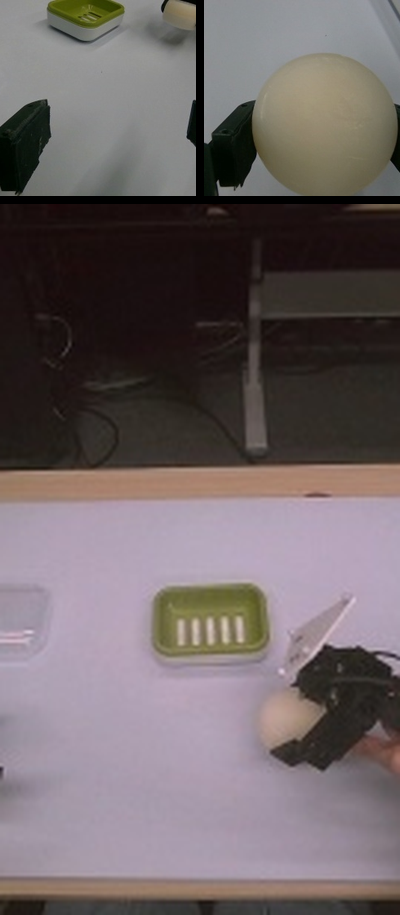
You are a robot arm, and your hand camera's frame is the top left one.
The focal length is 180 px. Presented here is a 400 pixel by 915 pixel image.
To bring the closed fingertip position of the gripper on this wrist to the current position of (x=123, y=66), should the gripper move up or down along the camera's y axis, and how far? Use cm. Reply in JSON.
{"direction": "up", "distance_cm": 5.5}

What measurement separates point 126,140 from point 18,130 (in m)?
0.131

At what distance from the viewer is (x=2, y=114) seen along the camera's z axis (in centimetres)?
17.8

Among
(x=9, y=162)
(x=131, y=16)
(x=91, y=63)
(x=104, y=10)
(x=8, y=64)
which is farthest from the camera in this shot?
(x=131, y=16)

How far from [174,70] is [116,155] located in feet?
0.607

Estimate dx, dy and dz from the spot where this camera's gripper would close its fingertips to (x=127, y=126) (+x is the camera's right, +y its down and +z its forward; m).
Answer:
(0.018, 0.023, 0.079)

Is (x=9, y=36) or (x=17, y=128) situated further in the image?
(x=9, y=36)

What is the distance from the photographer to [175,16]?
29.1 centimetres

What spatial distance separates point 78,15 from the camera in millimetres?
340

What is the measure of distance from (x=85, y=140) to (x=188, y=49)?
0.947 feet

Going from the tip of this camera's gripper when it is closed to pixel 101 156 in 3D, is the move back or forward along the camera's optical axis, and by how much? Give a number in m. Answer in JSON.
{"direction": "forward", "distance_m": 0.051}

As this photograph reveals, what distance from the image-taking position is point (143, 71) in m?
0.266

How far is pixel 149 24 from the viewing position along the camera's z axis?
0.392 m

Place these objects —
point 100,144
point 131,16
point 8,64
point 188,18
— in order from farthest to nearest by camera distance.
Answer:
1. point 131,16
2. point 188,18
3. point 8,64
4. point 100,144

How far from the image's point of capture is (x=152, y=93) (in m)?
0.235

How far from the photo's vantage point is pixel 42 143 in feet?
0.283

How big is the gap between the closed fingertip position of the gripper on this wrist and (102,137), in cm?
7.3

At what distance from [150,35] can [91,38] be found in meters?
0.139

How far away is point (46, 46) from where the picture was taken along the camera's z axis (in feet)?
0.882

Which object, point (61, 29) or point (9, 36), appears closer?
point (9, 36)

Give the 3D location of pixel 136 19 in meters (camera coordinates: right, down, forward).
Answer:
(0.089, -0.180, 0.402)

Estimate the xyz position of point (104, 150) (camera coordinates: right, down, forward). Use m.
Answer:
(0.007, 0.050, 0.168)

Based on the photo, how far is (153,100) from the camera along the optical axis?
22.7 cm

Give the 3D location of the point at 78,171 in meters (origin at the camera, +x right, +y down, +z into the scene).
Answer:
(-0.017, 0.063, 0.151)

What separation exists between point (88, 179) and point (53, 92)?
0.343 ft

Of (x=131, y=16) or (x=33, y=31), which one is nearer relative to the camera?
(x=33, y=31)

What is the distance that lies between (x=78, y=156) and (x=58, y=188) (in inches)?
1.22
